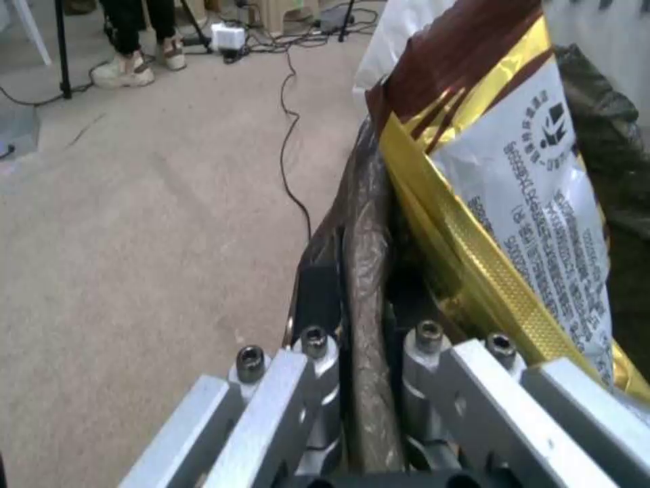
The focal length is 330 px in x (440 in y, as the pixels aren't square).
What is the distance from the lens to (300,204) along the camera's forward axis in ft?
2.925

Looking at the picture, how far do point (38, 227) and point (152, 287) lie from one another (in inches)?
15.78

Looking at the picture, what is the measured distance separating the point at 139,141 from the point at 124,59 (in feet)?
1.608

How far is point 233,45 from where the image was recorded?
1615 mm

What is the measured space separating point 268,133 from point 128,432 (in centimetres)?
80.6

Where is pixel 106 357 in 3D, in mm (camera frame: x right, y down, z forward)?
(-407, 155, 618)

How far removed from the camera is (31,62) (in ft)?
5.276

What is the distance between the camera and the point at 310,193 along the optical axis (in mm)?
921

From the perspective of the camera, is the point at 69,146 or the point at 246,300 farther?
the point at 69,146

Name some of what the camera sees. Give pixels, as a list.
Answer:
- gold bag [527, 202]

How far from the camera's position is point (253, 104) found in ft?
4.245

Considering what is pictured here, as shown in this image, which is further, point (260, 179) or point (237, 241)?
point (260, 179)

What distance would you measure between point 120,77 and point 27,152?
0.465m

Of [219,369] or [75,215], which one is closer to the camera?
[219,369]

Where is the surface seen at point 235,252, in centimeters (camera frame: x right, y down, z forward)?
(-20.8, 1.0, 78.4)

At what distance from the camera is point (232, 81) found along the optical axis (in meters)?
1.437

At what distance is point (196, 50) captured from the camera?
169.9 centimetres

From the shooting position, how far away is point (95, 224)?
0.857m
